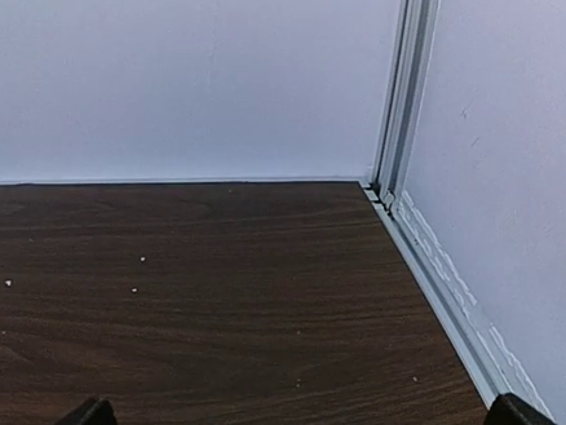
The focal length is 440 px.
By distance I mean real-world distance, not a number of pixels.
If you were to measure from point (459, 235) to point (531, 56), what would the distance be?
0.569 feet

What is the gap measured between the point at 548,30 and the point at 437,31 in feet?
0.537

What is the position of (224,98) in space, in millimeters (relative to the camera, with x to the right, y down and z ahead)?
(-62, -118, 444)

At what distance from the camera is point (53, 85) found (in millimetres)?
404

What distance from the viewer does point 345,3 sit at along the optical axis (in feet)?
1.346

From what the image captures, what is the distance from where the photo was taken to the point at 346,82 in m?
0.454

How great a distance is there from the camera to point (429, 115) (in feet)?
1.420

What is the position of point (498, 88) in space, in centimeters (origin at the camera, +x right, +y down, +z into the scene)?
(17.4, -10.0, 31.6)

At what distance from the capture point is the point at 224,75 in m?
0.431

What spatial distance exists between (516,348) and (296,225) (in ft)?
0.727

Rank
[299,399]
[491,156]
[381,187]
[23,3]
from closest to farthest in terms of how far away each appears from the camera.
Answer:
[299,399]
[491,156]
[23,3]
[381,187]

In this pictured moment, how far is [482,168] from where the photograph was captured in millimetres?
345

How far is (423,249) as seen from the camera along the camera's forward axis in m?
0.395

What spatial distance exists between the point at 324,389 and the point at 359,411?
26 millimetres

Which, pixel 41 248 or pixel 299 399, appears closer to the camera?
pixel 299 399

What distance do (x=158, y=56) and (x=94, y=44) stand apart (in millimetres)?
68

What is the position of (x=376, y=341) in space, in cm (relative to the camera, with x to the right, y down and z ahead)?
(6.4, 9.0, 29.1)

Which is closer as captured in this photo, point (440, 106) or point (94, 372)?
point (94, 372)

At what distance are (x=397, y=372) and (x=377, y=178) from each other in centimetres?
28.8

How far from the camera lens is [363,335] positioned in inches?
11.62

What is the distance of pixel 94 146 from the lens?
17.45 inches

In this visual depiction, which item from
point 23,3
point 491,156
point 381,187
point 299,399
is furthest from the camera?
point 381,187

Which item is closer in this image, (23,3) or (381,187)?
(23,3)
